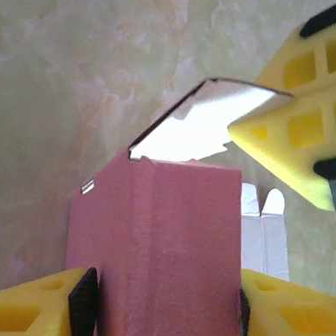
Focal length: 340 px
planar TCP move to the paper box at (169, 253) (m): 0.002 right, 0.020 up
